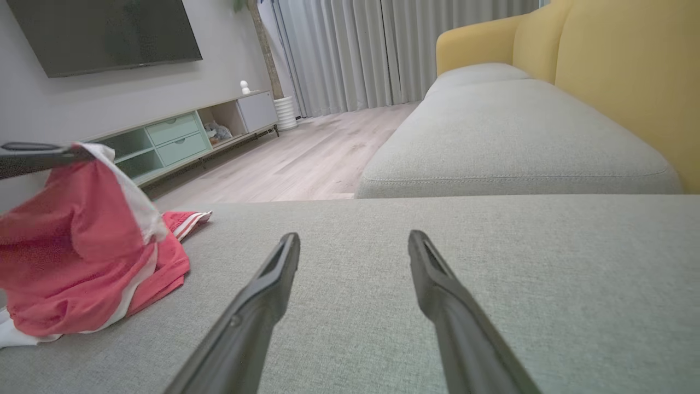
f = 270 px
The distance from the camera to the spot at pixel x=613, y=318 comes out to 0.16 metres.
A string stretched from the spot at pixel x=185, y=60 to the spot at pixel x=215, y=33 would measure 0.61 metres.
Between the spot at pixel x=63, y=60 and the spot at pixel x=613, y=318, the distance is 2.51 metres.
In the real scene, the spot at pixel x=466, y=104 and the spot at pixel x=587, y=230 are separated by 0.76 metres, point to point.
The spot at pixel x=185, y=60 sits 2.24 metres from the camera.
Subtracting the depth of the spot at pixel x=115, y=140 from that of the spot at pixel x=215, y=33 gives 0.84 metres.
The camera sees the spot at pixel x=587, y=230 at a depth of 0.24 metres.
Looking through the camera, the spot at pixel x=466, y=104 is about 0.87 metres away.
